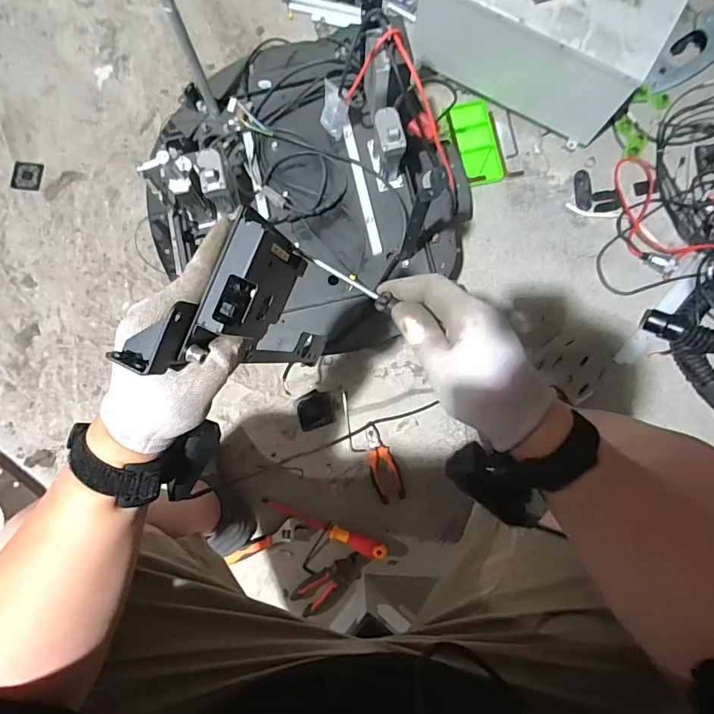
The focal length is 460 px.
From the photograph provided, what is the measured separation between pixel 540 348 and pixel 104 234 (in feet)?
3.102

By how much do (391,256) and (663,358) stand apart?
59.2 centimetres

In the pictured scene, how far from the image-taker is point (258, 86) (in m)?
0.842

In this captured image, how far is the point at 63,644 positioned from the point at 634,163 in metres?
1.189

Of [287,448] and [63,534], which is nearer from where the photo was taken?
[63,534]

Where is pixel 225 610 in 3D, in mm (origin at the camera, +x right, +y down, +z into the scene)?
(-130, 246, 435)

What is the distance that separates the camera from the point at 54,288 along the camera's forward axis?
0.948m

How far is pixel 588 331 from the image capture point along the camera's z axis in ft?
3.019

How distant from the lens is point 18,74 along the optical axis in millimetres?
1019

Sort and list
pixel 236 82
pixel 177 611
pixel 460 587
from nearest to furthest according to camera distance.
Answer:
1. pixel 177 611
2. pixel 460 587
3. pixel 236 82

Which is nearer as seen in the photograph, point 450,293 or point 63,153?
point 450,293

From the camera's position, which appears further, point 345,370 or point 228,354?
point 345,370

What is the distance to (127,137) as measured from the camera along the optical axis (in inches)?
39.48

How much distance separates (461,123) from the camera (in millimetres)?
1001

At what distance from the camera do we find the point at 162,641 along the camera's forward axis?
0.393 meters

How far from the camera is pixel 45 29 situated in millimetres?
1032

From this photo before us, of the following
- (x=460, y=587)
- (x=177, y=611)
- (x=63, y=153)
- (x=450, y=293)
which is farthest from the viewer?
(x=63, y=153)

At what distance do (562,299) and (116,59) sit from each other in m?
1.140

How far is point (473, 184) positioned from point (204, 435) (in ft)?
2.805

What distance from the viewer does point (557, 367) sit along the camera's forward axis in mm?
853

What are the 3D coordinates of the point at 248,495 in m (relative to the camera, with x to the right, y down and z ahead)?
(-0.216, 0.272, 0.879)

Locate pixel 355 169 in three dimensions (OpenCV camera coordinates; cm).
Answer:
(-0.6, -33.5, 81.7)

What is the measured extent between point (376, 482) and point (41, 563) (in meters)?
0.658
